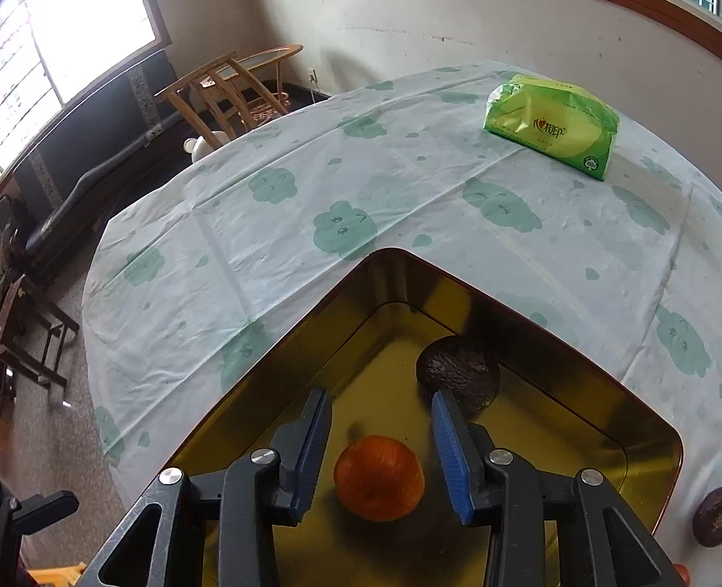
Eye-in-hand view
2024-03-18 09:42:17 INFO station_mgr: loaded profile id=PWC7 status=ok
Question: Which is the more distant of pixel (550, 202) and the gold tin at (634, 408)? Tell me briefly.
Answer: Pixel (550, 202) is deeper.

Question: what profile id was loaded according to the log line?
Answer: PWC7

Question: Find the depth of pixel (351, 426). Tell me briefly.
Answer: It's 14.9 cm away.

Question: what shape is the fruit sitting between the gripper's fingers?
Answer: round, like a ball

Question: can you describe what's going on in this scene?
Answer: a gripper is reaching over a shiny gold tray that holds an orange fruit and a dark, wrinkled round item. the tray sits on a table with a patterned cloth, and a green packet lies further back. there are wooden chairs and a bright window off to the left.

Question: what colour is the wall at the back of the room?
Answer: the wall is a pale off-white.

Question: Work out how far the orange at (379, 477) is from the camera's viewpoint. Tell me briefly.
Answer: The depth is 10.3 cm.

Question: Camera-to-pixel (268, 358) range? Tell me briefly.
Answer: Roughly 12.1 cm.

